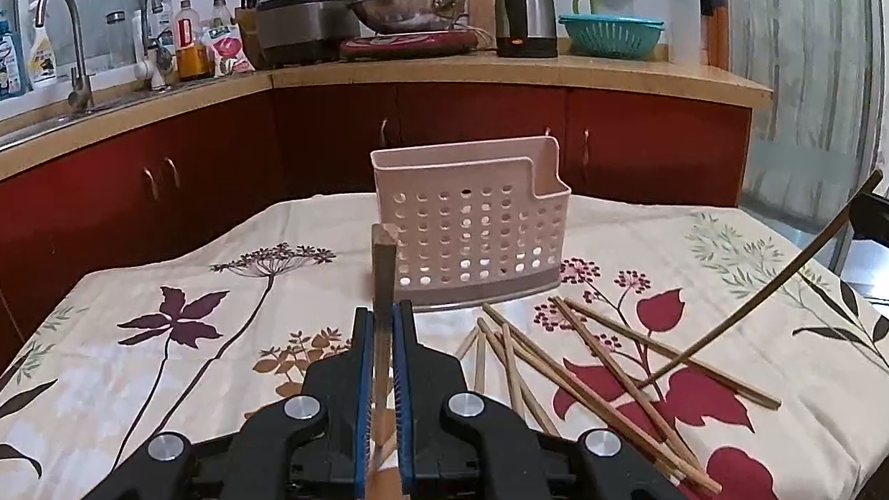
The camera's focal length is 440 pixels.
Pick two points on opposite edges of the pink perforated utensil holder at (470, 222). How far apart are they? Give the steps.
True size ≈ 15.9 cm
Opposite edges: (467, 142), (483, 303)
Size in pixels = √((483 - 467)² + (303 - 142)²) = 162 px
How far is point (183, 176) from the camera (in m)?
0.875
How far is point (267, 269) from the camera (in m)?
0.509
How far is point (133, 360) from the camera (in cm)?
36.1
